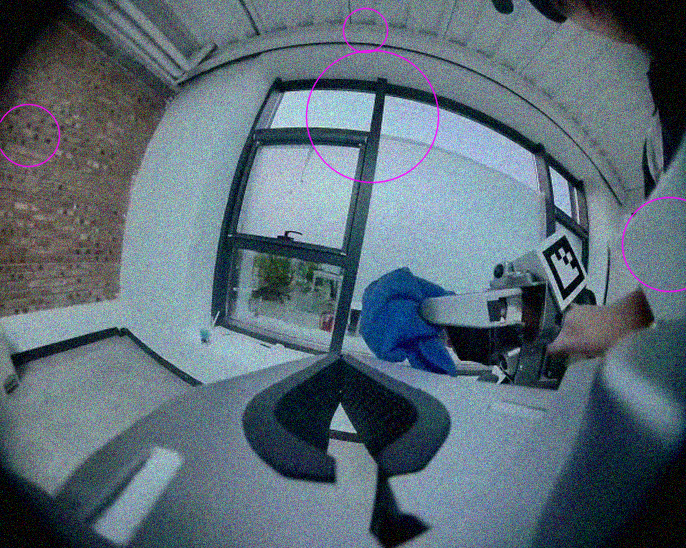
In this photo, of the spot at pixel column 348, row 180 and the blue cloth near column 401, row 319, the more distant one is the spot at pixel column 348, row 180.
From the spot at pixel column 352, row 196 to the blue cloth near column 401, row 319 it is 101.2cm.
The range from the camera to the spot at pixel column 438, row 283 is 106.1cm.
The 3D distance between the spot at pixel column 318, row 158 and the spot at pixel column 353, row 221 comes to 54.9cm.
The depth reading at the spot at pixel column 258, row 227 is 110.1cm.
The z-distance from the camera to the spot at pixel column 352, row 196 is 101.8cm.
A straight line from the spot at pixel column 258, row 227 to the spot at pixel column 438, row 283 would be 129.5cm long.
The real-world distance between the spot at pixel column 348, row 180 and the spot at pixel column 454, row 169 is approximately 79.6cm.
